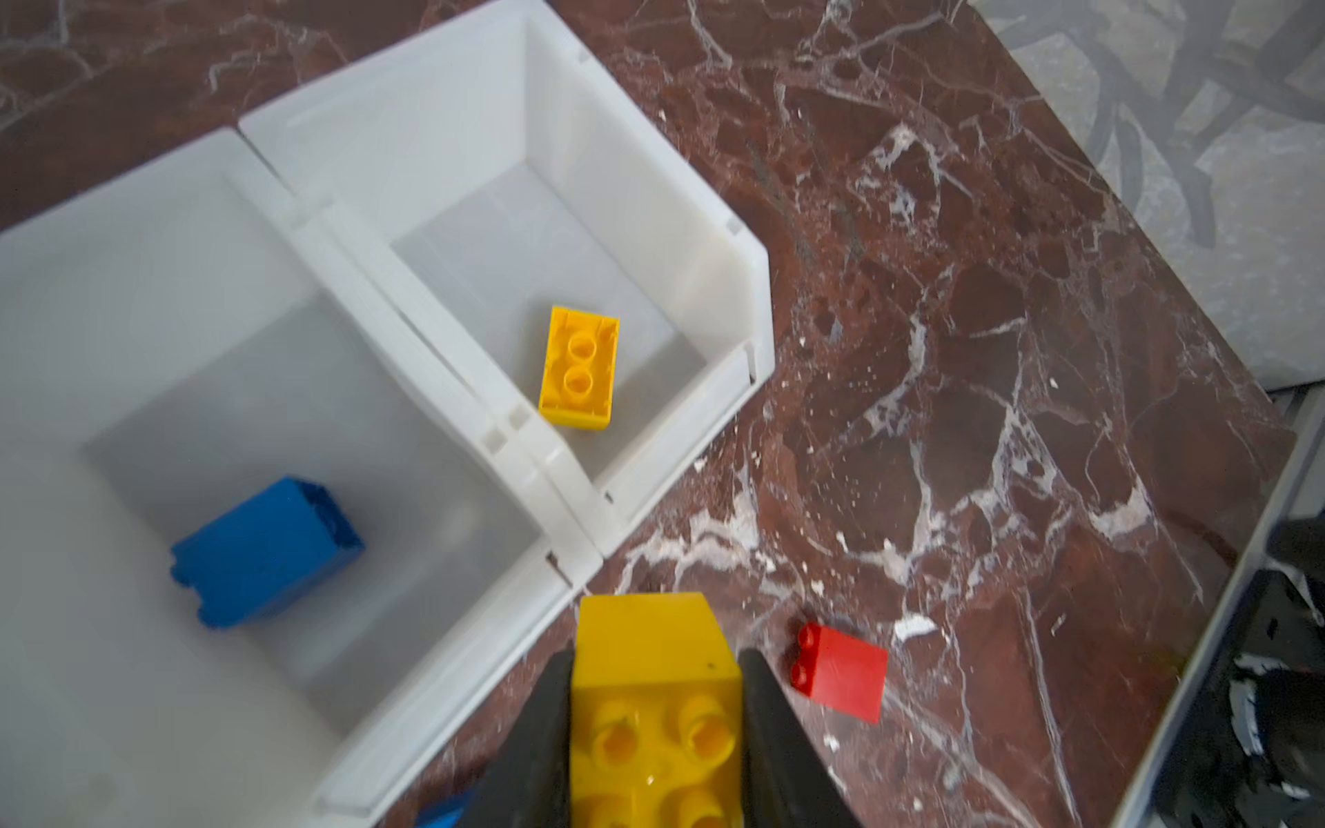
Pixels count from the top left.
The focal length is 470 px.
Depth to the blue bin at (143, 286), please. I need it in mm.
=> 151 millimetres or so.
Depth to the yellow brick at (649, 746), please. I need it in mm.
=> 82 millimetres or so.
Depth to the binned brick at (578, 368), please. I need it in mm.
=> 211 millimetres or so.
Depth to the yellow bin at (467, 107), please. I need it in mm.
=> 197 millimetres or so.
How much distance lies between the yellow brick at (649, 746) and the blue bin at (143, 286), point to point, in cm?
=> Around 20.2 centimetres.
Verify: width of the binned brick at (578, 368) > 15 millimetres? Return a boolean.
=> True
